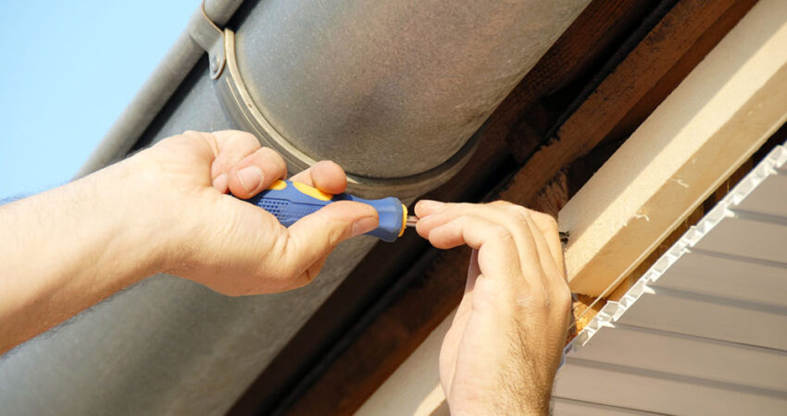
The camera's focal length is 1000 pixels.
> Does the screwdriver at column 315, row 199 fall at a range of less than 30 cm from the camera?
No.
